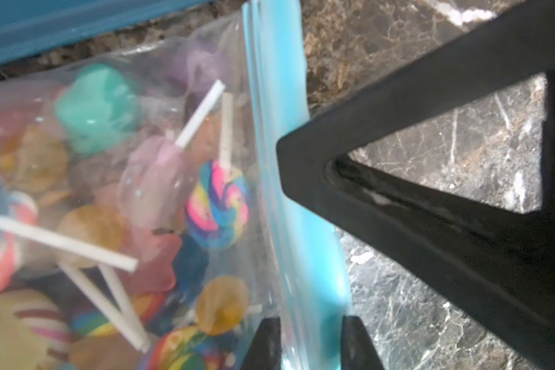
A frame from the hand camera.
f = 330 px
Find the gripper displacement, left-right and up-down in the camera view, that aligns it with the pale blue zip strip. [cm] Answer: right: 0.4, up: 1.2
